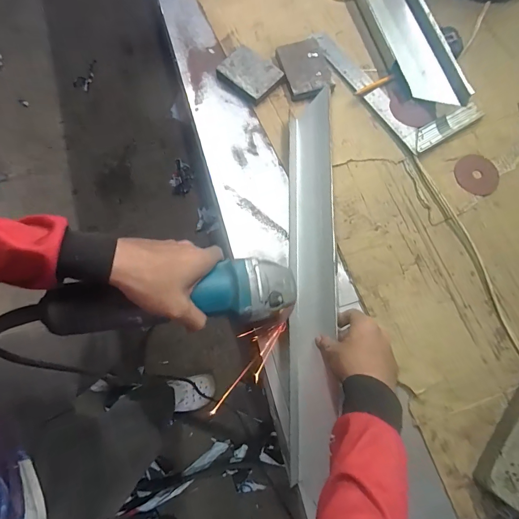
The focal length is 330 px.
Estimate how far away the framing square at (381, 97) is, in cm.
58.1
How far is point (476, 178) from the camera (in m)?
0.540
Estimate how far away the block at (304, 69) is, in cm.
58.0
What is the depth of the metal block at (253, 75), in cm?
57.7
